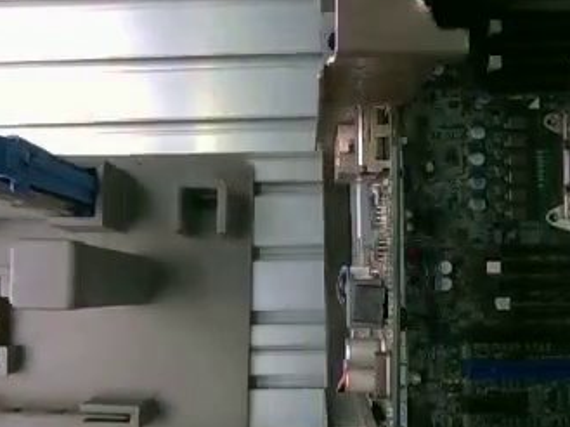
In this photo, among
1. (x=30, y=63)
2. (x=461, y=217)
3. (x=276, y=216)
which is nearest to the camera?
(x=461, y=217)

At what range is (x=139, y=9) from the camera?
1.471 feet

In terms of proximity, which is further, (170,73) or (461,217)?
(170,73)

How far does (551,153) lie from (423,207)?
8.1 centimetres

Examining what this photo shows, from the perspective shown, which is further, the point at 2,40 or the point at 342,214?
the point at 2,40

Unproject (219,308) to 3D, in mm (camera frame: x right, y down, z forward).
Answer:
(-40, 58, 418)

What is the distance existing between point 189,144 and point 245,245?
0.238ft

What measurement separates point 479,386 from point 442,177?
0.407ft

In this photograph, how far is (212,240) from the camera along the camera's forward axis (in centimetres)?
42.3

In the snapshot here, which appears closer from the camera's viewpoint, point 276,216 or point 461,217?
point 461,217

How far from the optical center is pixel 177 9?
17.55 inches

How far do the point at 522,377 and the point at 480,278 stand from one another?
0.063 metres

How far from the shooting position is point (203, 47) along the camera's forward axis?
1.448 feet

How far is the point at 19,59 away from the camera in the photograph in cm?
45.3

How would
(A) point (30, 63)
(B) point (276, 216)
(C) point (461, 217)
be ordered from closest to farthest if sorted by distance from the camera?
(C) point (461, 217)
(B) point (276, 216)
(A) point (30, 63)

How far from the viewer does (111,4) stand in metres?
0.451

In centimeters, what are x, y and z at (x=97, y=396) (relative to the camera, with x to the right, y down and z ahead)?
(-11.5, 11.3, 41.8)

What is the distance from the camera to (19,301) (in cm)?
28.6

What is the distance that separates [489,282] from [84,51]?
0.289 m

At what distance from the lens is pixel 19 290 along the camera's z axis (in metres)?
0.286

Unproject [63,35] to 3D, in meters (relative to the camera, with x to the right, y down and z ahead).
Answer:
(-0.140, -0.111, 0.452)

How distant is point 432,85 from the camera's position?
408mm

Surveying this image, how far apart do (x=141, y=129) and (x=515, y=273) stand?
245mm
